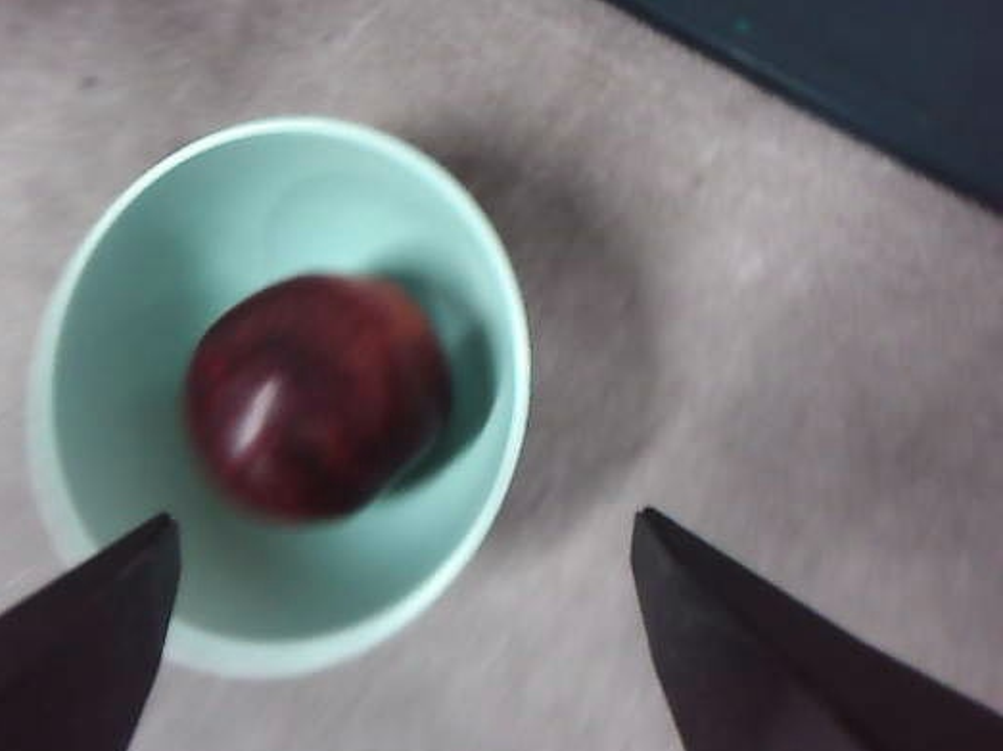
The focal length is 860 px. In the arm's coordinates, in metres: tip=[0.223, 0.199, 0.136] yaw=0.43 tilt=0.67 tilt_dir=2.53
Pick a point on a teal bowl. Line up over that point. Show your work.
Teal bowl: at (263, 202)
Going straight down, the gripper lands at: (561, 527)
Gap right in the image ≈ -0.062 m
Gap up in the image ≈ 0.078 m
Image right, in the arm's axes = (cos(yaw), sin(yaw)) = (cos(0.43), sin(0.43)) = (0.909, 0.417)
Image up, in the arm's axes = (-sin(yaw), cos(yaw)) = (-0.417, 0.909)
Move = gap right × image right + gap up × image up = -0.062 × (0.909, 0.417) + 0.078 × (-0.417, 0.909) = (-0.089, 0.045) m
New position = tip + move = (0.223, 0.199) + (-0.089, 0.045) = (0.134, 0.244) m
Length of the move = √((-0.089)² + 0.045²) = 0.100 m
Lined up before moving (within 0.02 m)? 0.100 ≥ 0.02, so no
